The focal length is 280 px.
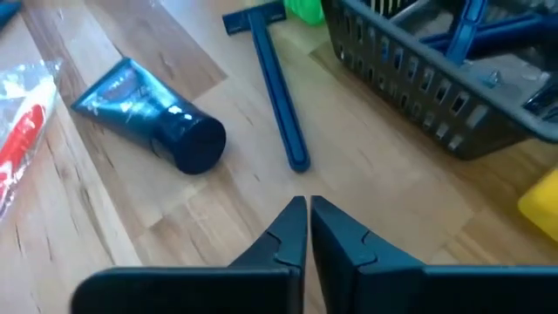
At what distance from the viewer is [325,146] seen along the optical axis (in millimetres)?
138

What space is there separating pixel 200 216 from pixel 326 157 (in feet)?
0.21

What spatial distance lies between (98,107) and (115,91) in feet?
0.04

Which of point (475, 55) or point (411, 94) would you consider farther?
point (475, 55)

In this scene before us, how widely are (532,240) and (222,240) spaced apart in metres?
0.13

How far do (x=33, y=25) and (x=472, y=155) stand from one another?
0.969 feet

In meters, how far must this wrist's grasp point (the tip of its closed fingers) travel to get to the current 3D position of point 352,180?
0.03

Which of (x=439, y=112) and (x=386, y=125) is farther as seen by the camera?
(x=386, y=125)

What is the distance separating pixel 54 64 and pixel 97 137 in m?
0.06

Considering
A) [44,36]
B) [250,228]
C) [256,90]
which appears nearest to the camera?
[250,228]

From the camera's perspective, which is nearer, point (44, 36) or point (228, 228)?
point (228, 228)

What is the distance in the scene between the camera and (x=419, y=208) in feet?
0.40

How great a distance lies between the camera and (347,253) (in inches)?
2.48

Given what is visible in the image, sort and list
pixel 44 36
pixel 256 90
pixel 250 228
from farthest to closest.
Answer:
pixel 44 36, pixel 256 90, pixel 250 228

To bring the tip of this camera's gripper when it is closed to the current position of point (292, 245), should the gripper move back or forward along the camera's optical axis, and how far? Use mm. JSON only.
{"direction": "back", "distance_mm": 43}

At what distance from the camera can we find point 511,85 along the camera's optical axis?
5.33 inches

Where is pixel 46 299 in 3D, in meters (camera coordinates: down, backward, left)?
(0.063, -0.123, 0.104)

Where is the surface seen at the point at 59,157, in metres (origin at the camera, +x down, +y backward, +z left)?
(0.001, -0.154, 0.124)

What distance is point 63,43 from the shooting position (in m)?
0.20

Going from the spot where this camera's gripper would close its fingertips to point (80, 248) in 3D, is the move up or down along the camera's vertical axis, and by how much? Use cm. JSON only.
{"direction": "down", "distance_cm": 2.4}

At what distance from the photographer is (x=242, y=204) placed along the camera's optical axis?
0.429 ft

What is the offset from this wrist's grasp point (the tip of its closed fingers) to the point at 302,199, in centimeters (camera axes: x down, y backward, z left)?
(-0.3, 0.8, 0.4)

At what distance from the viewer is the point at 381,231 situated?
0.12 meters

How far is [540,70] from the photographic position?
0.450 ft

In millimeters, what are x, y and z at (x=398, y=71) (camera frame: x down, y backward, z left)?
(-34, -112, -45)

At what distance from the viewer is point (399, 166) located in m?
0.13

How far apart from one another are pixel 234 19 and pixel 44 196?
5.70 inches
